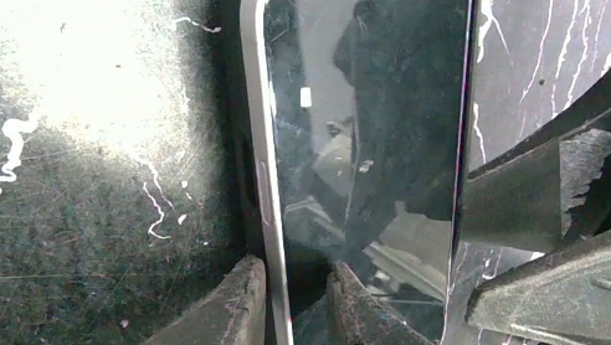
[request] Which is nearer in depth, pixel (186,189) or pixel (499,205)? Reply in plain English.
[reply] Should be pixel (186,189).
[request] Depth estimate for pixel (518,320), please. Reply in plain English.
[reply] Its depth is about 0.151 meters.
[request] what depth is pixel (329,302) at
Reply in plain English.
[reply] Depth: 0.133 meters.
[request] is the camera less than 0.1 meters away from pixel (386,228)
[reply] No.
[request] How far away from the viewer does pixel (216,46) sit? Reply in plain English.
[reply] That's 0.127 meters.
